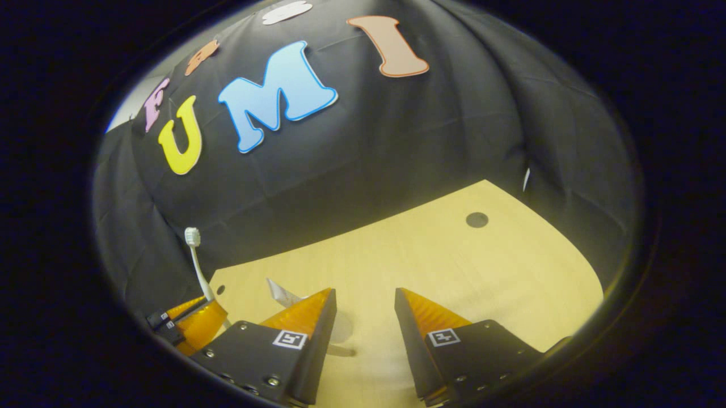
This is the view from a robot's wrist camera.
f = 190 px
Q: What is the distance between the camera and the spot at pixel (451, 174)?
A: Roughly 47.6cm.
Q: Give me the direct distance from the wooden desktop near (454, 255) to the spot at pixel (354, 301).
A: About 20.8cm, straight-line.
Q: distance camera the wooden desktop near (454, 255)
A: The camera is 31.3cm from the wooden desktop near (454, 255).
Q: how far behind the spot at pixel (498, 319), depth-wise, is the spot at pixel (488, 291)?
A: It's 4.9cm deeper.
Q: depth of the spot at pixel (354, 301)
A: Roughly 31.0cm from the viewpoint.
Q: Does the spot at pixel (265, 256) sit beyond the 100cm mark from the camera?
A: no
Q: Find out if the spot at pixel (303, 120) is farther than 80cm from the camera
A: no
